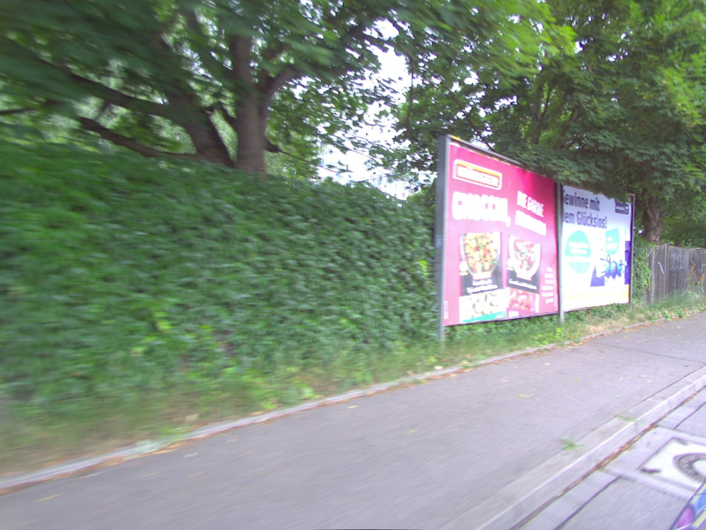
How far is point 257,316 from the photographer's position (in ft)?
14.6

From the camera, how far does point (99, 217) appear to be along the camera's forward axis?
3.61m

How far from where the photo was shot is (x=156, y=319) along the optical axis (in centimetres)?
379

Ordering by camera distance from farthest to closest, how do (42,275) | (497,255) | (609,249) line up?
(609,249)
(497,255)
(42,275)

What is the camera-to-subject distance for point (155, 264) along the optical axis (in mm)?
3908

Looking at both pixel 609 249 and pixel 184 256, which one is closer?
pixel 184 256

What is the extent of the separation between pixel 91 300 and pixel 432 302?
13.5 ft

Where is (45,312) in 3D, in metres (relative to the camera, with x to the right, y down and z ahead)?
(-2.24, 0.33, 3.29)

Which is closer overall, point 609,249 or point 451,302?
point 451,302

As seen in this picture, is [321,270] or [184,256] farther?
[321,270]

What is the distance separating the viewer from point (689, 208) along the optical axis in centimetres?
999

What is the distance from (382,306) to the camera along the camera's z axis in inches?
217

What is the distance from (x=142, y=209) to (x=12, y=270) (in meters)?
1.02

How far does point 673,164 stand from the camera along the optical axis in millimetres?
6554

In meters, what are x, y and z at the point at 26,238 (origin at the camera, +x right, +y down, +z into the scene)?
(-2.34, -0.19, 3.24)

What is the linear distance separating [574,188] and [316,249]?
6689 mm

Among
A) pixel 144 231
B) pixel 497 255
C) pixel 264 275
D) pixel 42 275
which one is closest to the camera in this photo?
pixel 42 275

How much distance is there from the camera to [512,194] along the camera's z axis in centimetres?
748

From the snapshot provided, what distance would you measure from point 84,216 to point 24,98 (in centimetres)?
88

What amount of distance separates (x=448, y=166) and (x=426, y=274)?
1.51 metres

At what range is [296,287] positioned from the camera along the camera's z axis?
471 centimetres

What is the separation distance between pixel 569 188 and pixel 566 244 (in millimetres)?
1151

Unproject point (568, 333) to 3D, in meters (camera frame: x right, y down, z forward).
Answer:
(3.75, 1.15, 7.51)
